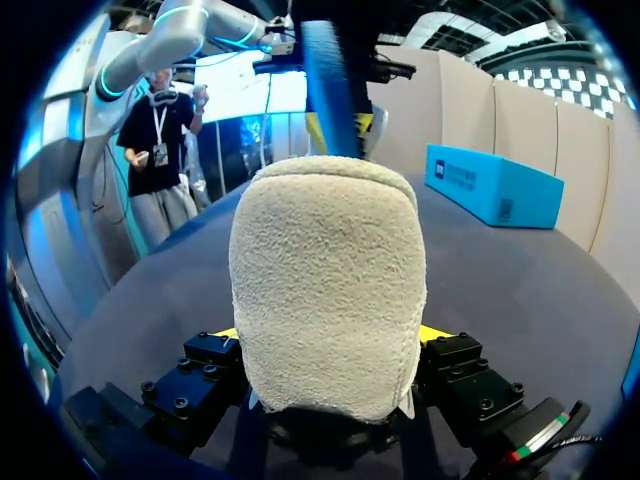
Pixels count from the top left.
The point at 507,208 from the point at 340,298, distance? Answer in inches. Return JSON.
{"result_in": 17.6}
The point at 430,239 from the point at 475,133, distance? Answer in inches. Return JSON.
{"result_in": 78.1}
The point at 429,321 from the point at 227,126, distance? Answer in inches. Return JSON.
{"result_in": 78.0}
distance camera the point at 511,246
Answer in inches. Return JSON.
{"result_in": 10.5}
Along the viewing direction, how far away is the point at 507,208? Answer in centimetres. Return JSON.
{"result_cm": 31.6}
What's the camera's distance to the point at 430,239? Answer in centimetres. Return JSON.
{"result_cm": 29.4}
